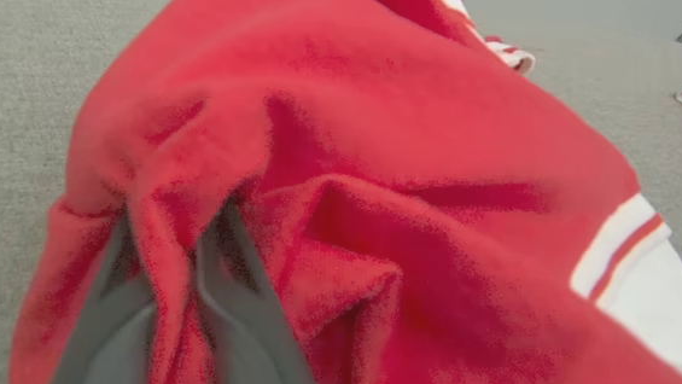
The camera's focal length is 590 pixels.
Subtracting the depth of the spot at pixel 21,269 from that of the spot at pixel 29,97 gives 1.7 inches.
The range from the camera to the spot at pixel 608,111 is 13.9 inches.
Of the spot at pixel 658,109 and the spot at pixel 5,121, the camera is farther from the spot at pixel 658,109.
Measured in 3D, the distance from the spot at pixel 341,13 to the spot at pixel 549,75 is 10.1 inches.
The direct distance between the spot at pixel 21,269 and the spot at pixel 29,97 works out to 2.8 inches.
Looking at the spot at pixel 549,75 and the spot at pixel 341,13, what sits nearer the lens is the spot at pixel 341,13.
